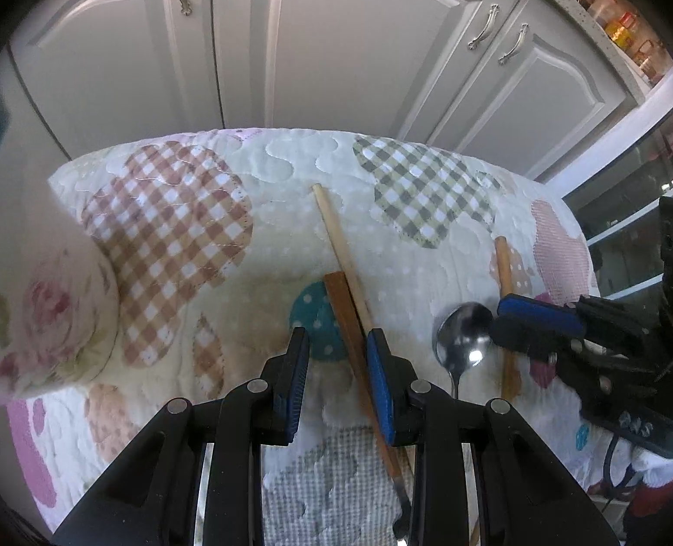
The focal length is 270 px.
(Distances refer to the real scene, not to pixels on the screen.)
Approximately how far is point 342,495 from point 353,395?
5.9 cm

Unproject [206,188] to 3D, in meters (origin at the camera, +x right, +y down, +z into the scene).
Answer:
(-0.078, -0.051, 0.141)

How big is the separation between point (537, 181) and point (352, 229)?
0.865 m

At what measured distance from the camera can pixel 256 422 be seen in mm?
68

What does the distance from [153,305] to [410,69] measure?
0.493 m

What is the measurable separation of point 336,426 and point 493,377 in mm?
103

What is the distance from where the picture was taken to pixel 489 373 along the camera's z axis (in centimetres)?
14.1

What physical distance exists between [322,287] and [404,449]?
98 mm

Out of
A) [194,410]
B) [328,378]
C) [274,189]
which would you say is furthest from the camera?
[274,189]

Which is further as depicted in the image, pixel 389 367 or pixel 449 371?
pixel 449 371

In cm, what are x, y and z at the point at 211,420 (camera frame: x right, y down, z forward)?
(-3.9, 4.6, 6.7)

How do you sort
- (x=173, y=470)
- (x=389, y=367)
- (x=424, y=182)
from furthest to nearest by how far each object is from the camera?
(x=424, y=182)
(x=389, y=367)
(x=173, y=470)

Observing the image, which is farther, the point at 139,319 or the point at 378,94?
the point at 378,94

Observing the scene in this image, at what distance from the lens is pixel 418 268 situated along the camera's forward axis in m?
0.153

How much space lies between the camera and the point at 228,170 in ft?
0.483

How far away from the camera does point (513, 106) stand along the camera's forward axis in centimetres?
39.7

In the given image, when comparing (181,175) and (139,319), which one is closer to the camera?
(139,319)

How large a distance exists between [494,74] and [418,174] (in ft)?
1.361

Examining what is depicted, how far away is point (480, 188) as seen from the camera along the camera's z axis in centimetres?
18.3

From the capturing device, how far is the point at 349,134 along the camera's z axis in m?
0.174

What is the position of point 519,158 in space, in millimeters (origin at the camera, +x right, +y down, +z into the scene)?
(509, -321, 566)

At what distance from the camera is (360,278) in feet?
0.472

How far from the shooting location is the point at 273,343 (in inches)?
4.92
